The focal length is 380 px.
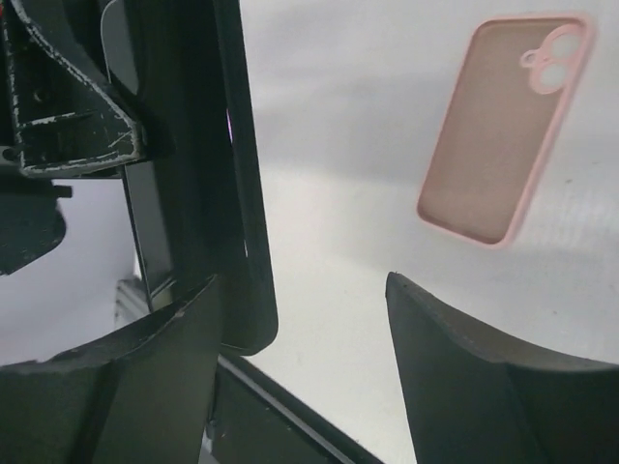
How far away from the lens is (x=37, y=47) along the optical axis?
0.177 m

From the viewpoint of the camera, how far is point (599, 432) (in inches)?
1.74

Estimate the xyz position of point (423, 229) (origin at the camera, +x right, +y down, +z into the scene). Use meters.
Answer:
(0.090, -0.006, 0.302)

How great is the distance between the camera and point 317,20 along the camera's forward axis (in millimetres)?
381

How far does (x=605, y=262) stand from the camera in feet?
0.723

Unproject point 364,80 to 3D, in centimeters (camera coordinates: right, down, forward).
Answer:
(4.9, -14.2, 34.1)

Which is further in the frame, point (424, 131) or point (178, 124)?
point (424, 131)

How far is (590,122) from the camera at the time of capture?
0.739 feet

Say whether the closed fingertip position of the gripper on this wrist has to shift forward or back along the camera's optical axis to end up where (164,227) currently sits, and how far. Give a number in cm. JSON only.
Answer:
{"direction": "forward", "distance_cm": 3.0}

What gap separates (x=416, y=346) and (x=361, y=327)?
0.242m

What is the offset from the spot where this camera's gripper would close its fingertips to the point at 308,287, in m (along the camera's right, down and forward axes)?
(-0.001, 0.035, 0.244)

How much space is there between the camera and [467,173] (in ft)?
0.904

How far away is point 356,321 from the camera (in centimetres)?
34.9

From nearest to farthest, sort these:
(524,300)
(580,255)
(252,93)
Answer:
(580,255) → (524,300) → (252,93)

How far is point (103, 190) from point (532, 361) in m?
0.811

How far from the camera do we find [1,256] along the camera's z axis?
0.916 feet

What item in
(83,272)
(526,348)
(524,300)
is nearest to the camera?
(526,348)

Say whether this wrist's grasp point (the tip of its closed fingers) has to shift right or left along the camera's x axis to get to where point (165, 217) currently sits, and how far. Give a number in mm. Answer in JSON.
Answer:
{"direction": "left", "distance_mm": 67}

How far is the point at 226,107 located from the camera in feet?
0.457

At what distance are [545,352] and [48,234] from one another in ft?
1.080

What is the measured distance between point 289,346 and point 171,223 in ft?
0.889

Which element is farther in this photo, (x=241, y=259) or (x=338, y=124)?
(x=338, y=124)

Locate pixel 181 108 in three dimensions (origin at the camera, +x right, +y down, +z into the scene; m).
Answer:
(-0.053, -0.053, 0.154)

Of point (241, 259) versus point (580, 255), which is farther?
point (580, 255)

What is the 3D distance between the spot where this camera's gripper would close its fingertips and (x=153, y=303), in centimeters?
8.6

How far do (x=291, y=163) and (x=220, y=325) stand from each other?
0.292m

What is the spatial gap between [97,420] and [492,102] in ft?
0.942
